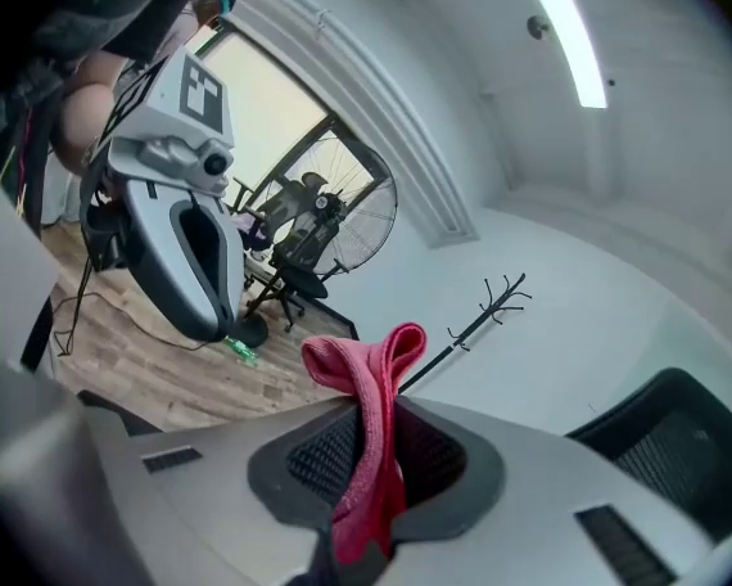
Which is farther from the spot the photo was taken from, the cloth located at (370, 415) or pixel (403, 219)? pixel (403, 219)
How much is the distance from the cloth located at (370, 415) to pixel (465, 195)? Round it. roughly 280 cm
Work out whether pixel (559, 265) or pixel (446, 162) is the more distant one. pixel (446, 162)
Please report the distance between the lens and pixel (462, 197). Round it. roughly 178 cm
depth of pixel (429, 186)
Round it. roughly 208 cm
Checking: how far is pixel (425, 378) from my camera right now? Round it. roughly 158 cm
